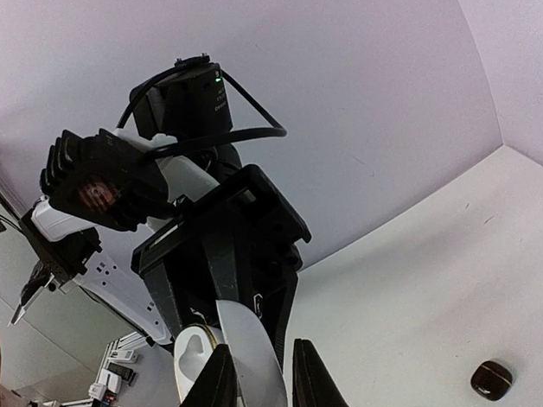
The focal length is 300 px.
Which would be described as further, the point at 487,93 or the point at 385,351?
the point at 487,93

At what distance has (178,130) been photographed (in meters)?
0.193

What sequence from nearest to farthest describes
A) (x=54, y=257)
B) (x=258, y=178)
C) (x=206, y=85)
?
(x=258, y=178) → (x=206, y=85) → (x=54, y=257)

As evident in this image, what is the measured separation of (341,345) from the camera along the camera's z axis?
1.481 feet

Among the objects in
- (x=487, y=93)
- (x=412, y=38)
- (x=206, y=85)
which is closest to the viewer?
(x=206, y=85)

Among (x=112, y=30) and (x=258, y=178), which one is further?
(x=112, y=30)

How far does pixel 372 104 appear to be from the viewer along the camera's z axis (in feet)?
1.693

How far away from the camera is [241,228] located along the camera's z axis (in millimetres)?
148

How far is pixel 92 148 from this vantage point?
0.094m

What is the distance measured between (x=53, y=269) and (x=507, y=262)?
0.714 m

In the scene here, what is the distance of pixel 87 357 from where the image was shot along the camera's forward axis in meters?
1.192

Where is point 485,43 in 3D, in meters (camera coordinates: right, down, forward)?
(0.429, -0.319, 0.428)

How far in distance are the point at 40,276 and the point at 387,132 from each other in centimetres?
84.0

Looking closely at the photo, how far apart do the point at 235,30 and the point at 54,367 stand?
2087 mm

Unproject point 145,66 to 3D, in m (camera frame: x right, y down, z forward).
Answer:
(-0.219, -0.242, 0.452)

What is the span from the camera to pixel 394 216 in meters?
0.633

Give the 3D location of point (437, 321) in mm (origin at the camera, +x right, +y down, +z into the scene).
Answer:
(253, 178, 381)

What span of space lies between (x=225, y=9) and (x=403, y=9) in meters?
0.322

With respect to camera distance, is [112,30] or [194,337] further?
[112,30]

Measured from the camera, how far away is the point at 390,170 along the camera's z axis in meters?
0.580

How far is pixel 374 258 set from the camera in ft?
1.831

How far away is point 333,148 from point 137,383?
0.757 m

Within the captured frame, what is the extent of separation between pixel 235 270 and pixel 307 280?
524 millimetres
